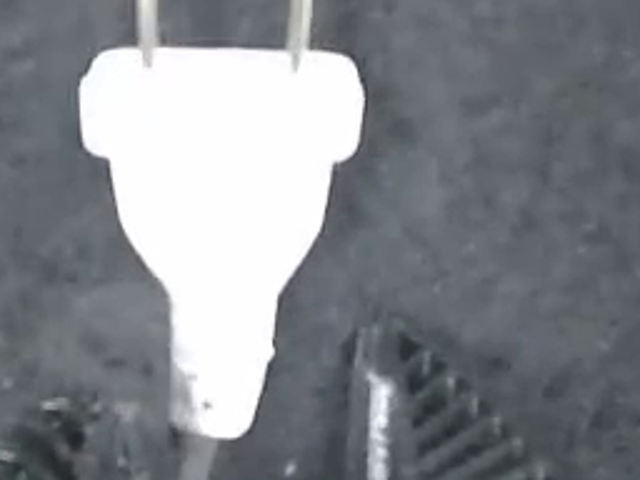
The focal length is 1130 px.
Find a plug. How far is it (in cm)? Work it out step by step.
Position in the image: (221, 176)
Edges: (80, 116), (327, 197)
Apparent span = √((327 - 80)² + (197 - 116)²) = 260 px
Physical span ≈ 2.5 cm
Distance from the camera = focal length · physical span / apparent span = 1130 · 2.5 / 260 = 10.9 cm
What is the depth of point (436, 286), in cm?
11.7
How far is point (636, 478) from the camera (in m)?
0.127
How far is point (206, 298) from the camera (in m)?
0.113
